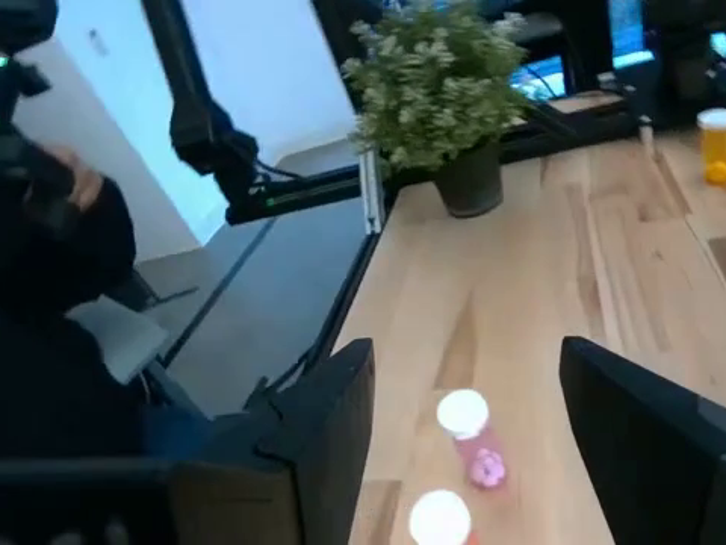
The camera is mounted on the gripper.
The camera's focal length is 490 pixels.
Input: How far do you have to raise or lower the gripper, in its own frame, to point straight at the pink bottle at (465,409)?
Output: down 0.101 m
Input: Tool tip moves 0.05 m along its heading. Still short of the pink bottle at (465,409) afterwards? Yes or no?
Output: yes
